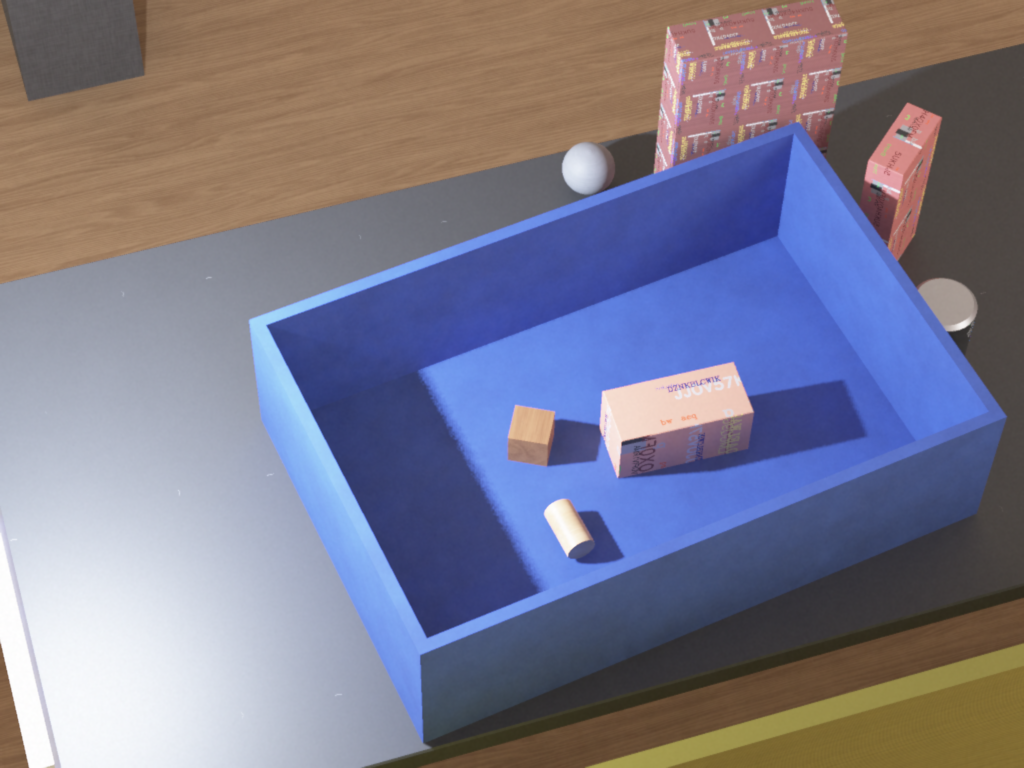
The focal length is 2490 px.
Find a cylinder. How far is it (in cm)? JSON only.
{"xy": [569, 529], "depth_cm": 241.4}
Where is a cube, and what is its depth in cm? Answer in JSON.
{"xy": [531, 435], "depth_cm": 246.2}
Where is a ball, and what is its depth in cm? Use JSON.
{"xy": [588, 168], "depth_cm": 265.1}
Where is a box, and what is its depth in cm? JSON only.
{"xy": [900, 177], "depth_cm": 247.1}
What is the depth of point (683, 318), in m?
2.597
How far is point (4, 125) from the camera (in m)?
3.920
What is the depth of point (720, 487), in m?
2.478
